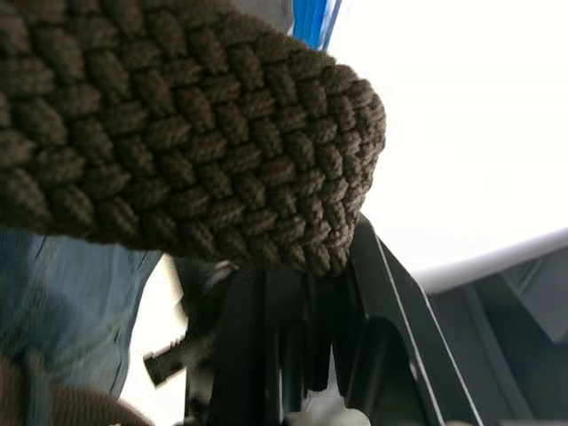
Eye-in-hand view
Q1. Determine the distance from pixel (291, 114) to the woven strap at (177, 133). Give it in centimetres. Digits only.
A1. 1.9

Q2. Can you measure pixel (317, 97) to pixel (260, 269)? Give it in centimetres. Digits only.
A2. 3.3

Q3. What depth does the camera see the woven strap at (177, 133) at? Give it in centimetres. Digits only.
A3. 5.7

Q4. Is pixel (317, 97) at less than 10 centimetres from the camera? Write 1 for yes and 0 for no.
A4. 1

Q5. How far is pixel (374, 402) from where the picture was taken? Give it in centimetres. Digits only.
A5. 6.5

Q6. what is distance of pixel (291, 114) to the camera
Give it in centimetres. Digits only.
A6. 6.1

